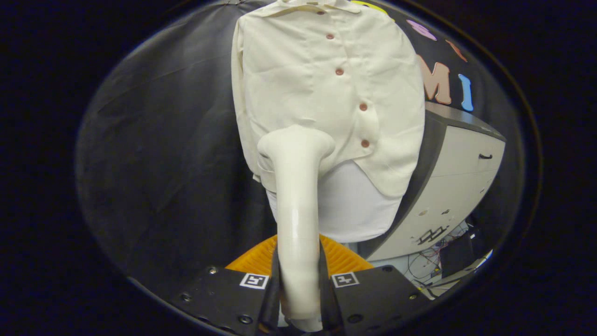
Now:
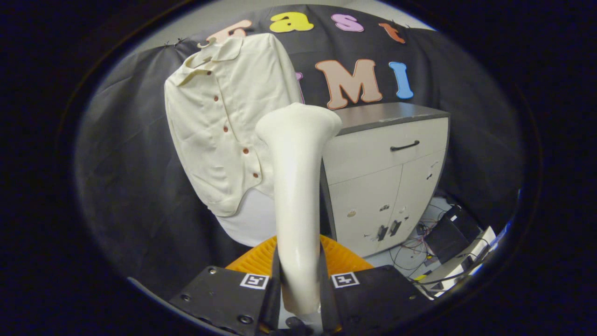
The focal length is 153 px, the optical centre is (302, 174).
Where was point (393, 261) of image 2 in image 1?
[408, 267]
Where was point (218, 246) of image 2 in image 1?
[244, 229]
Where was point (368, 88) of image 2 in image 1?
[442, 90]
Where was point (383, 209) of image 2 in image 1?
[444, 213]
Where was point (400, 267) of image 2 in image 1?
[411, 273]
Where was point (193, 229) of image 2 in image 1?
[220, 203]
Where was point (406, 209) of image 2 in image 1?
[453, 218]
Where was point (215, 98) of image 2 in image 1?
[329, 36]
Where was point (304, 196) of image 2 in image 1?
moved
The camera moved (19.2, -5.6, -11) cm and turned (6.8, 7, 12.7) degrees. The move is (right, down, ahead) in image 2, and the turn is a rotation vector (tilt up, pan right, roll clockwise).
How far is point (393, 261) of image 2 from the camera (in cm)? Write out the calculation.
Same point in image 1: (408, 267)
Lens distortion: too large to triangulate
Depth ≈ 84.3 cm
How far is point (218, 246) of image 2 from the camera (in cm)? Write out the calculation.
Same point in image 1: (244, 229)
Lens distortion: too large to triangulate
Depth ≈ 60.3 cm
